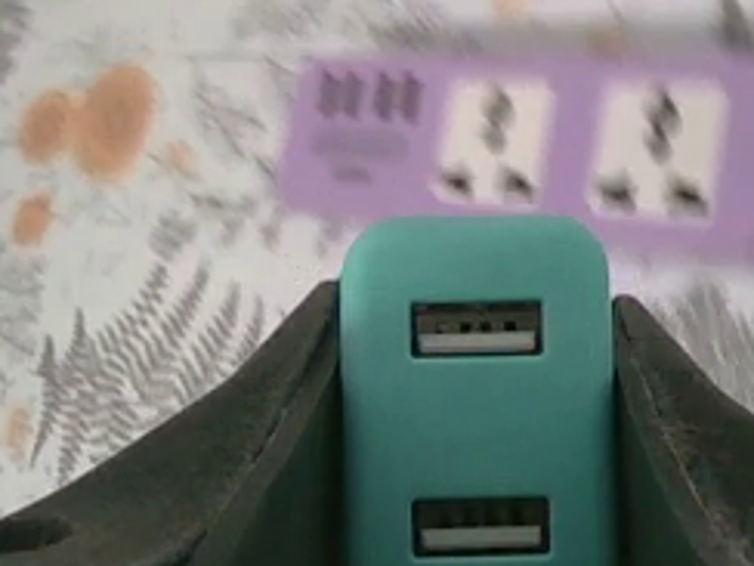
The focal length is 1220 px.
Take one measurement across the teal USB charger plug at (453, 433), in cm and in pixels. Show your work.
Real size ≈ 2.1 cm
Edge pixels: (345, 435), (614, 432)
Apparent size = √((614 − 345)² + (435 − 432)²) = 269 px
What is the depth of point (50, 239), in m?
0.47
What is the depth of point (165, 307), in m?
0.43
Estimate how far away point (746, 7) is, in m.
0.33
